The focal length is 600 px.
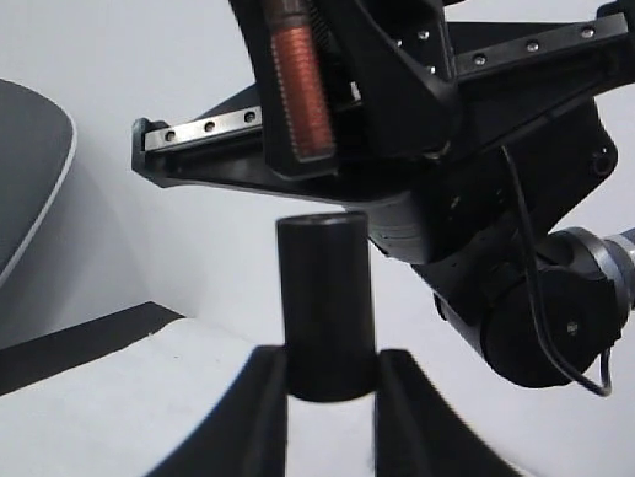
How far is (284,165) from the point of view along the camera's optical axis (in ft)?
0.58

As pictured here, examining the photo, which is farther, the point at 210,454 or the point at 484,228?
the point at 484,228

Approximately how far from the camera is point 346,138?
0.624 feet

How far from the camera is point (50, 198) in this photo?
71.9 cm

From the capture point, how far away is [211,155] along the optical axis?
0.679 feet

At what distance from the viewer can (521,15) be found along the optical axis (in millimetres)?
588

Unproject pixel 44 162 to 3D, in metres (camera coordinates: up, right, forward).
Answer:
(0.092, -0.329, 0.738)

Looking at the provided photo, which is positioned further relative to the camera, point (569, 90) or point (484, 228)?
point (484, 228)

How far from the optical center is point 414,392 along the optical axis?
9.7cm

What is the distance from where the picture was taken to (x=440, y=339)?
72.0 cm

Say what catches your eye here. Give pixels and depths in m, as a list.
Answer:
- black cylindrical sleeve (324, 305): 0.110 m
- copper-coloured threaded bolt (299, 85): 0.138 m

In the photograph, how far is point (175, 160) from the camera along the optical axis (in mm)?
208

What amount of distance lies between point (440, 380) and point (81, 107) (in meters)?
0.59

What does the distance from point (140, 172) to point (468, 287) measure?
0.15 m

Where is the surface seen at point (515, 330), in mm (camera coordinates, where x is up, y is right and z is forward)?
(-39, 85, 263)

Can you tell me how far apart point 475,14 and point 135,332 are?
554 mm

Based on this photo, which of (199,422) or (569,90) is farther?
(199,422)

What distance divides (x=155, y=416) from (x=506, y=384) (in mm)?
386
